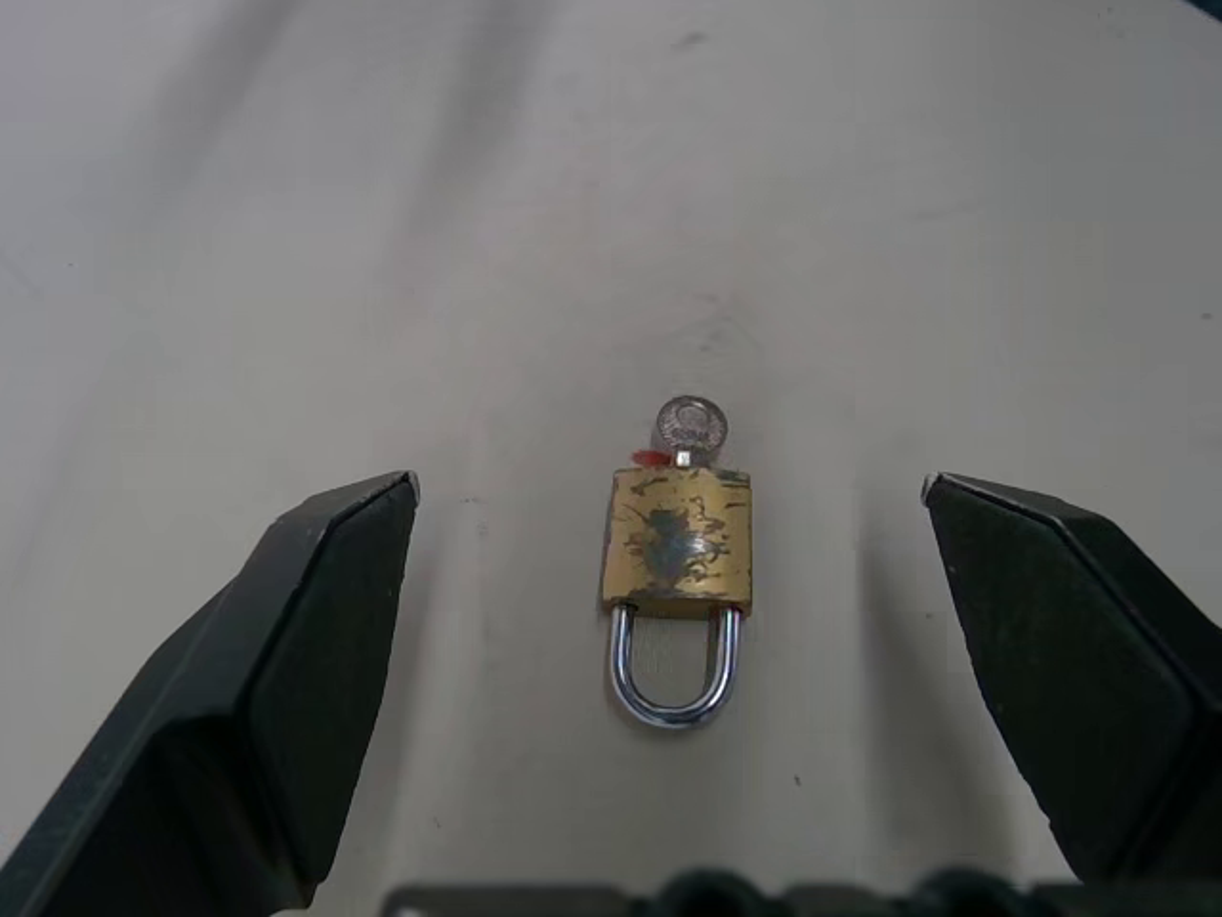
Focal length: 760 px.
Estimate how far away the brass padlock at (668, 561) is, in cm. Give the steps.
True size ≈ 2.2 cm
Edge pixels: (604, 561), (751, 561)
Size in pixels = 751 − 604 = 147 px
Depth = focal length × true size / size in pixels = 760 × 2.2 / 147 = 11.4 cm
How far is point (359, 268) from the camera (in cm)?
15.7
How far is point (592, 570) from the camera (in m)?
0.120
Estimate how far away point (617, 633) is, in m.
0.113
